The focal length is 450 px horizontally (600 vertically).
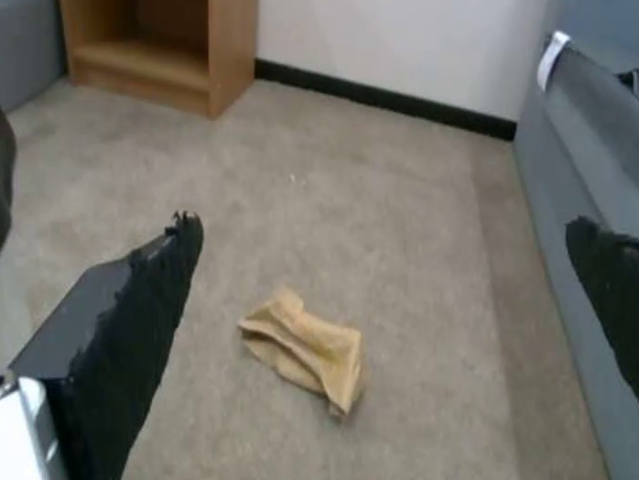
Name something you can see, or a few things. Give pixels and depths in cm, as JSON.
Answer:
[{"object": "tan paper", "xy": [306, 349], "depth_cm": 58.8}]

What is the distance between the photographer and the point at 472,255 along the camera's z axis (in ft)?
2.85

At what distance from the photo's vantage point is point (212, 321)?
2.170ft

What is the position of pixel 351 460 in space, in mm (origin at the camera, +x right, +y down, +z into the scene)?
(38, 196, 528)

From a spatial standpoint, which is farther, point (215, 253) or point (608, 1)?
point (608, 1)

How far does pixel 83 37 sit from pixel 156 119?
29.3cm

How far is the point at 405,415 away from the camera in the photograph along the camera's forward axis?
1.909ft

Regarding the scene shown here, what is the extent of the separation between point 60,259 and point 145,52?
67.3 cm

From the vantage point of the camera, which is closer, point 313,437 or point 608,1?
point 313,437

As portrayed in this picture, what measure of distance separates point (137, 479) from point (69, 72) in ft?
3.38

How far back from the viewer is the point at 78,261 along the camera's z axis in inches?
28.48

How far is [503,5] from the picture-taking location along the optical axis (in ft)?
3.96

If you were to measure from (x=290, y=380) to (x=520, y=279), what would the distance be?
0.49 m

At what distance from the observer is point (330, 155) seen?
110.7 cm

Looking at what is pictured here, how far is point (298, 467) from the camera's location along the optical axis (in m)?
0.52

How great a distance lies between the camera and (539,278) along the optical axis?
2.749ft

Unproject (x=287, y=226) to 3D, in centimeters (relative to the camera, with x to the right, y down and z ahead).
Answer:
(-5.9, -1.9, 86.3)

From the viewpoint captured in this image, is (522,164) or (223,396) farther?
(522,164)
